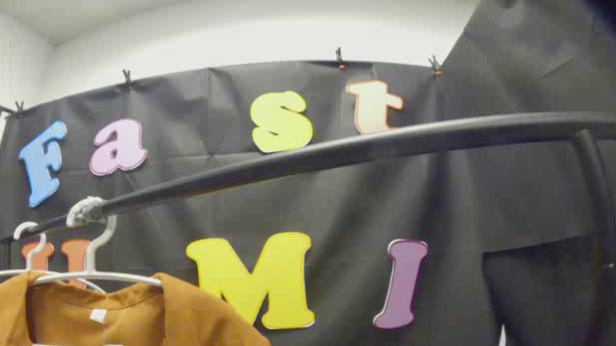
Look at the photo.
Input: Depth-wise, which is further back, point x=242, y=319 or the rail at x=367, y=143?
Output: point x=242, y=319
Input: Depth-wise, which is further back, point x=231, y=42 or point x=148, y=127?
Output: point x=231, y=42
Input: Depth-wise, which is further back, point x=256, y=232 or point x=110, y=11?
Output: point x=110, y=11
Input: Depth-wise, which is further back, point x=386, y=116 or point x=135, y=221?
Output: point x=386, y=116
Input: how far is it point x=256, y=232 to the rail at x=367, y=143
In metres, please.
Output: 0.773 m
